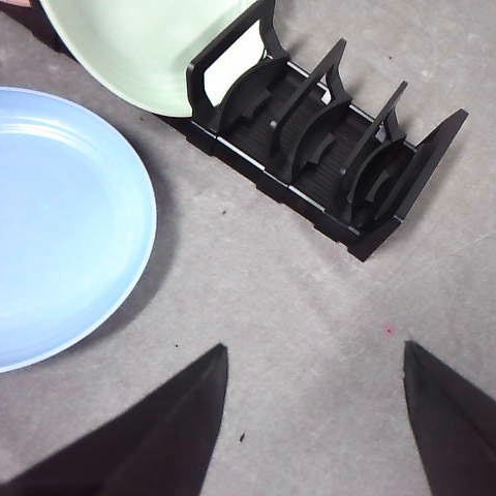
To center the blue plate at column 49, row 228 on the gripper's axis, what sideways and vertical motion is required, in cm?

Shift 18cm left and 3cm down.

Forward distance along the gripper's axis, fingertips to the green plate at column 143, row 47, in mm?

267mm ahead.

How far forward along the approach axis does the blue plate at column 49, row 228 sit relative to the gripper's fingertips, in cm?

Still 20cm.

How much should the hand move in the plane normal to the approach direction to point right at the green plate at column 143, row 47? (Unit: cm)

Move 13cm left and 8cm up.

